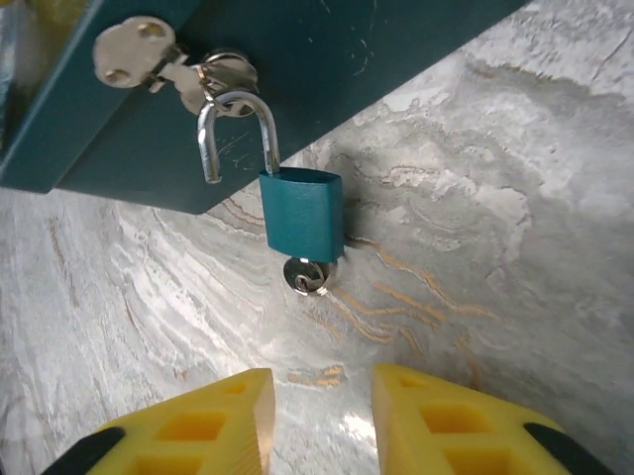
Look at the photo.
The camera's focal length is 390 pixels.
Need to know if the surface at [257, 362] is further from the camera than the silvery hasp near [134, 54].
A) Yes
B) No
A
Need to know if the surface at [292, 145] is further from the camera than the surface at [526, 212].
A) Yes
B) No
A
How far does the camera sit from the surface at [515, 377]?
A) 8.4cm
B) 12.2cm
A
Please report the distance between the lens and the surface at [266, 438].
A) 8.4cm
B) 13.0cm
A
How far apart are the surface at [248, 76] and the silvery hasp near [134, 54] in real space, point to point?
A) 4.8cm
B) 9.2cm
C) 1.3cm
D) 2.5cm
D
depth from camera for the surface at [248, 76]
A) 9.3cm
B) 5.9cm
C) 14.7cm
D) 3.7cm
A
